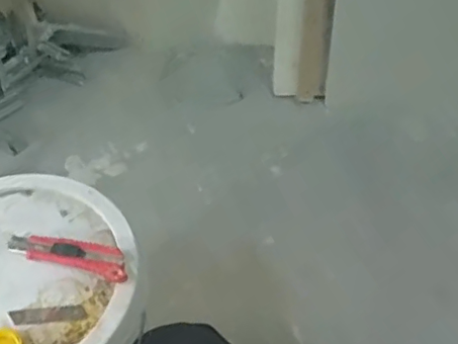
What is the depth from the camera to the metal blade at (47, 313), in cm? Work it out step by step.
Opposite edges: (9, 317), (86, 312)
True span across the view ≈ 8.3 cm
Span in pixels = √((86 - 9)² + (317 - 312)²) = 77 px
Focal length ≈ 570 px
Distance = focal length × true span / span in pixels = 570 × 8.3 / 77 = 61.4 cm
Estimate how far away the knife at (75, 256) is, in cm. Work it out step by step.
Opposite edges: (7, 242), (127, 275)
True span across the view ≈ 14.2 cm
Span in pixels = √((127 - 7)² + (275 - 242)²) = 124 px
Distance = focal length × true span / span in pixels = 570 × 14.2 / 124 = 65.3 cm
